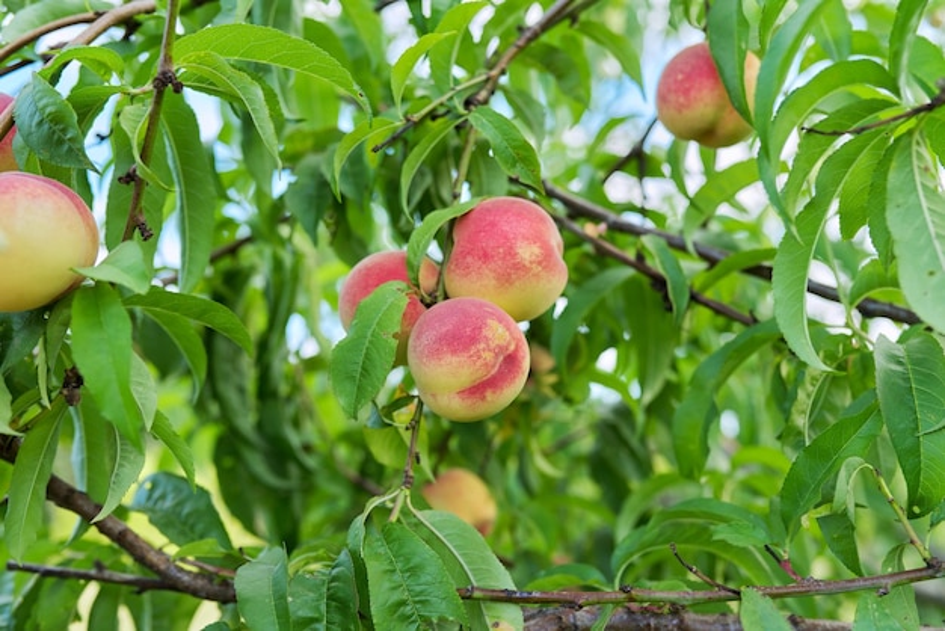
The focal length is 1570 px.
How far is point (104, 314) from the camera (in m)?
0.71
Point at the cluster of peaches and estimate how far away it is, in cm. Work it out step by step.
Position in the image: (471, 307)
Endpoints: (420, 397), (532, 204)
Size in pixels = sqrt((532 - 420)^2 + (397 - 204)^2) = 223 px
Actual size: about 11.9 cm
Distance = focal length * actual size / size in pixels = 1570 * 11.9 / 223 = 83.8 cm
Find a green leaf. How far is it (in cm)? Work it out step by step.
Position in the image: (805, 248)
Endpoints: (787, 341), (847, 142)
Size in pixels = sqrt((847 - 787)^2 + (341 - 142)^2) = 208 px
Actual size: about 10.3 cm
Distance = focal length * actual size / size in pixels = 1570 * 10.3 / 208 = 77.7 cm
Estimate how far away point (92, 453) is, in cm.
90.3
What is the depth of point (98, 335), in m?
0.70
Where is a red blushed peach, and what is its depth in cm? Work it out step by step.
Position in the image: (467, 358)
Endpoints: (444, 301), (491, 415)
Size in pixels = sqrt((491 - 444)^2 + (415 - 301)^2) = 123 px
Actual size: about 6.3 cm
Distance = focal length * actual size / size in pixels = 1570 * 6.3 / 123 = 80.4 cm
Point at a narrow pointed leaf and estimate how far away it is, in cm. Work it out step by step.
Position in the image: (269, 53)
Endpoints: (180, 38), (366, 97)
Size in pixels = sqrt((366 - 180)^2 + (97 - 38)^2) = 195 px
Actual size: about 9.7 cm
Distance = focal length * actual size / size in pixels = 1570 * 9.7 / 195 = 78.1 cm
